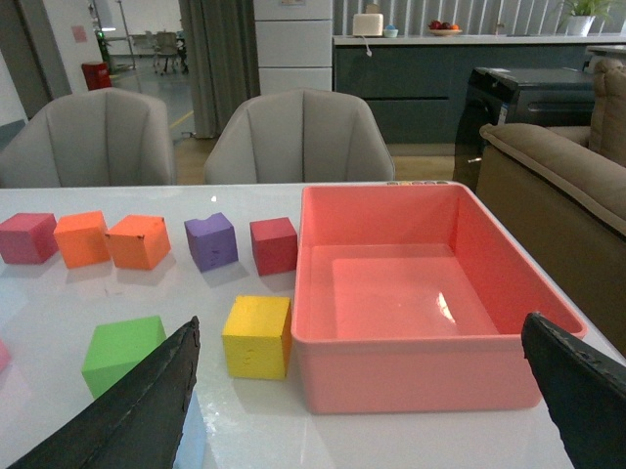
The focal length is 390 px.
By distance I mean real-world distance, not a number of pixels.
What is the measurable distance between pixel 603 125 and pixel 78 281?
1.718 meters

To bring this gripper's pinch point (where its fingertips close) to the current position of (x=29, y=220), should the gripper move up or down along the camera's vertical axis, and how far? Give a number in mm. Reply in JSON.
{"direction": "up", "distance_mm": 52}

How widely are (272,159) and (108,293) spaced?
63.3cm

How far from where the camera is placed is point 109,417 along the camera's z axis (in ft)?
0.222

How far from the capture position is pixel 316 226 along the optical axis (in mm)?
625

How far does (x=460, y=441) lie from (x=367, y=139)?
0.791 meters

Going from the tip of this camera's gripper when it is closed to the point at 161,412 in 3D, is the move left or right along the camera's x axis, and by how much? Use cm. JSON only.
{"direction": "left", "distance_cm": 3.9}

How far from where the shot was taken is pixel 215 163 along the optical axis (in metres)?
0.973

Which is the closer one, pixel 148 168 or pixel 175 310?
pixel 175 310

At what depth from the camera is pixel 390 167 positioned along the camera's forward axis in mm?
974

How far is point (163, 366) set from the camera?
0.081 m

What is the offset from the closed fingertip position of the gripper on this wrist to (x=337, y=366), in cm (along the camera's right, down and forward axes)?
(1.3, 8.7, 23.3)

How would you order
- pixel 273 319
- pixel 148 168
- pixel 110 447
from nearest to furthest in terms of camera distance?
pixel 110 447
pixel 273 319
pixel 148 168

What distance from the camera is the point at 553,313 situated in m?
0.360

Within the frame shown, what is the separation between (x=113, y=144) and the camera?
1052 millimetres

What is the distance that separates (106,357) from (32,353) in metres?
0.167

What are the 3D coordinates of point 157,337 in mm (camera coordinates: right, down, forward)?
(-154, 97, 382)

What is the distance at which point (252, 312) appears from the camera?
1.335ft

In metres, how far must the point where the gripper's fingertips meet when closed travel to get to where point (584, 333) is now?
0.307

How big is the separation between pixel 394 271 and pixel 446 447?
270mm

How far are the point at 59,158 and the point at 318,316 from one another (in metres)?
0.967

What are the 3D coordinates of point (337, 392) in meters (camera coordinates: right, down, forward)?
(0.022, 0.140, 0.355)

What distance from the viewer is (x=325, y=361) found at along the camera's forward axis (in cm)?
32.9

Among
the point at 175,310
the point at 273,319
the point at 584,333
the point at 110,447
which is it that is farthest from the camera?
the point at 175,310

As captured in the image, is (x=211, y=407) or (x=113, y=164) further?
(x=113, y=164)

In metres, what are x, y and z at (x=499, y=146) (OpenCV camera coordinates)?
(0.765, -0.385, 1.597)

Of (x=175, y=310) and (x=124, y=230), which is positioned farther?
(x=124, y=230)
